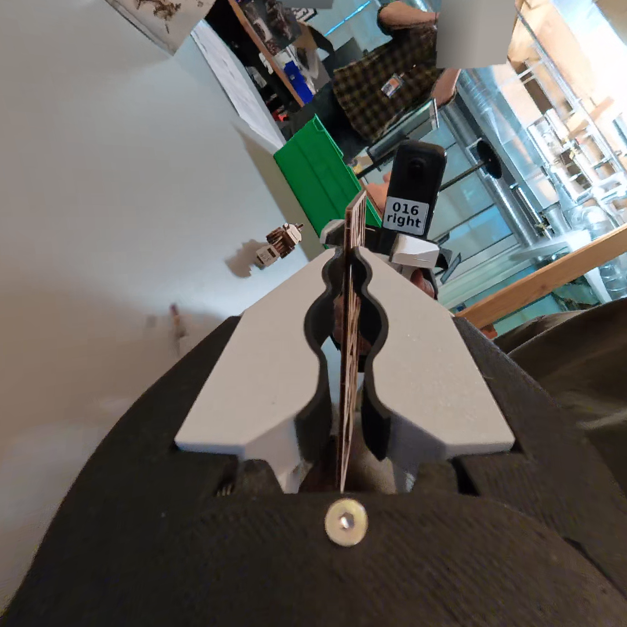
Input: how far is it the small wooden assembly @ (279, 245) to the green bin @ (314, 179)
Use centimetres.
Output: 32.8 centimetres
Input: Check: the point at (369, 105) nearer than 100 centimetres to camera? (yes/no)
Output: no
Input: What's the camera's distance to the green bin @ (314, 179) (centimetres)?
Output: 59.3 centimetres
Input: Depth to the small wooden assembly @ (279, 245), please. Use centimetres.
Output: 31.6 centimetres
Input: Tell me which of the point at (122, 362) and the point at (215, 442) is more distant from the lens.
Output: the point at (122, 362)
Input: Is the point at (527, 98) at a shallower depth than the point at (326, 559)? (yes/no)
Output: no
